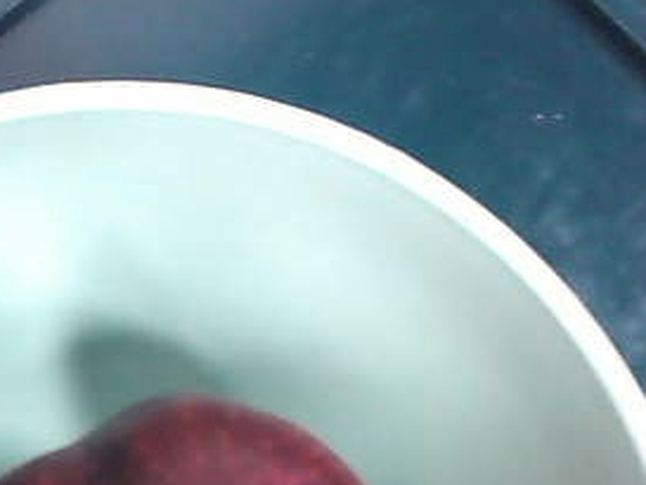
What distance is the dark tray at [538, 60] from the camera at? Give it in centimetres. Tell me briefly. In camera coordinates, the dark tray at [538, 60] has a depth of 20.9 cm.
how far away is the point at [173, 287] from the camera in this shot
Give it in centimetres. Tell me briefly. From the lens, the point at [173, 287] is about 15.3 cm away.
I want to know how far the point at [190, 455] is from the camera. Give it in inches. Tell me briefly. In camera coordinates, the point at [190, 455] has a depth of 4.1 in.
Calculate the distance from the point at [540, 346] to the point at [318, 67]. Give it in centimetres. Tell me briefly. Measured point to point, the point at [540, 346] and the point at [318, 67] are 8.2 cm apart.
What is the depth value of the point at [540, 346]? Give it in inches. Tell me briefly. The depth of the point at [540, 346] is 5.2 in.
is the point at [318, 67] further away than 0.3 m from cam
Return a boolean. false
